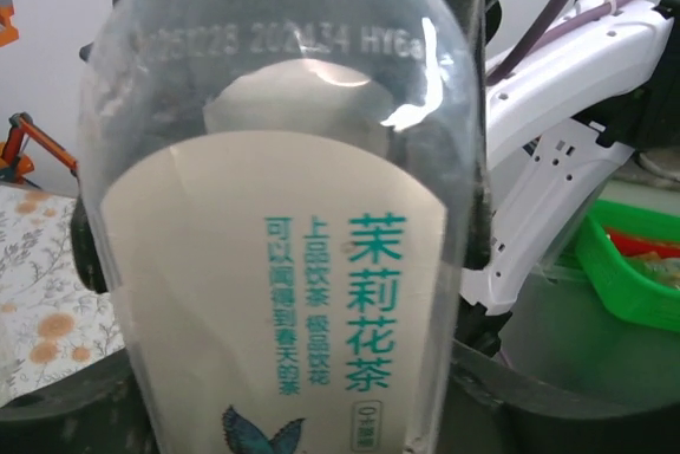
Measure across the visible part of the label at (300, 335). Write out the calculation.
Actual size ≈ 4.4 cm
Endpoints: (128, 335), (426, 335)
Apparent size = 426 − 128 = 298 px
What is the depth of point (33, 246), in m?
0.647
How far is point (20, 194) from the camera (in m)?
0.733
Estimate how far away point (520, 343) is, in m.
0.667
